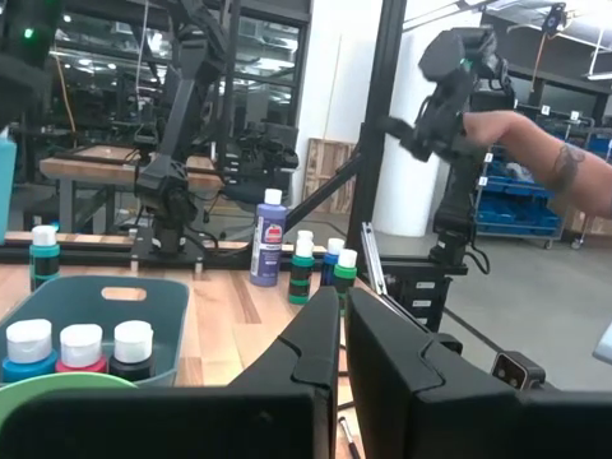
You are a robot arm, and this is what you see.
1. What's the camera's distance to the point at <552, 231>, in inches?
Roughly 187.4 inches
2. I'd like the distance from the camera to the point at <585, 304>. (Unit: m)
Roughly 3.197 metres
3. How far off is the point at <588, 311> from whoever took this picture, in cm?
Roughly 304.3 centimetres
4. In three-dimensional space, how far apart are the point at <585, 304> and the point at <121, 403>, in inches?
Roughly 154.0 inches
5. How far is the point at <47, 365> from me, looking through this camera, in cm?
Roughly 30.7 centimetres
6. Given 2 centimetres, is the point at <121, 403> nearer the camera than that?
No
